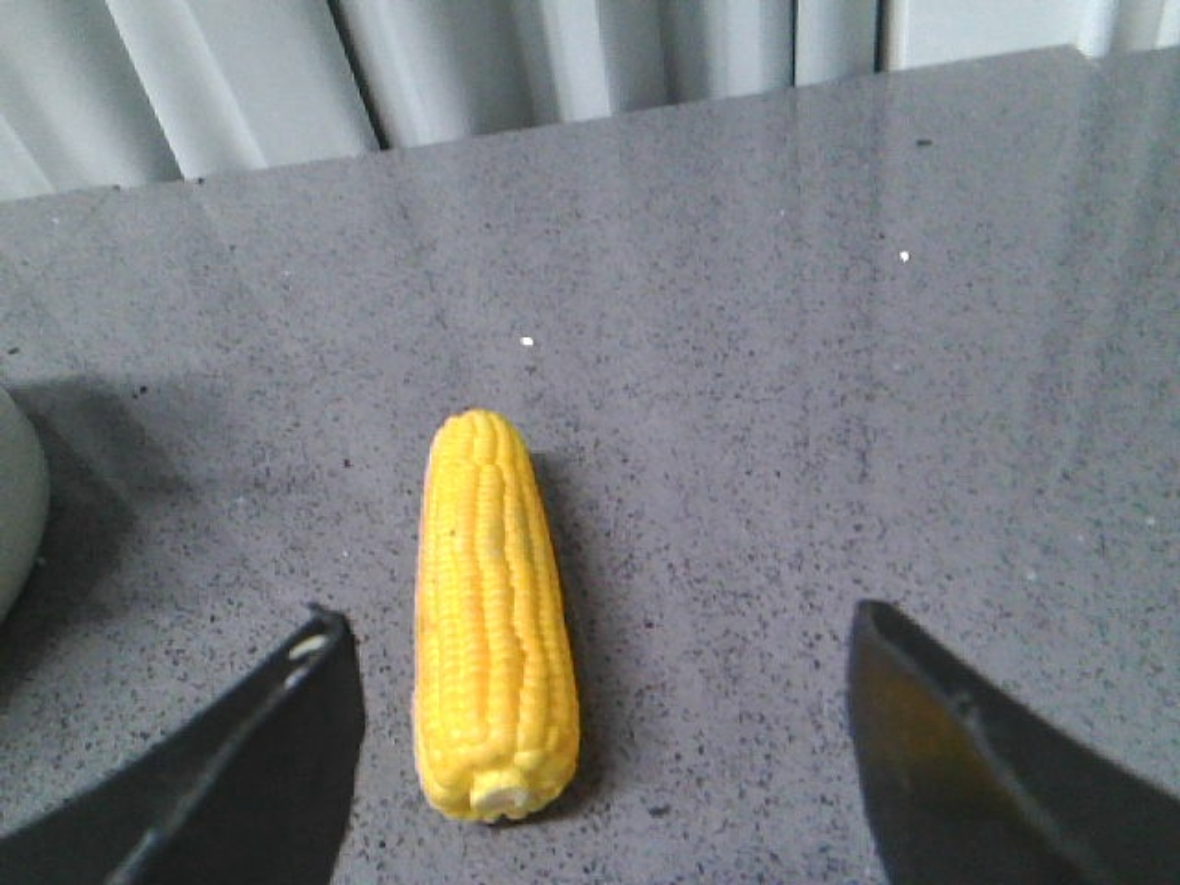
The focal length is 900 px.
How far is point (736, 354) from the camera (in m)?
0.42
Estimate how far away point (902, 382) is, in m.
0.39
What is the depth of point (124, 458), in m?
0.44
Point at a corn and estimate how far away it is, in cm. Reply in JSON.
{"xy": [493, 692], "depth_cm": 25.7}
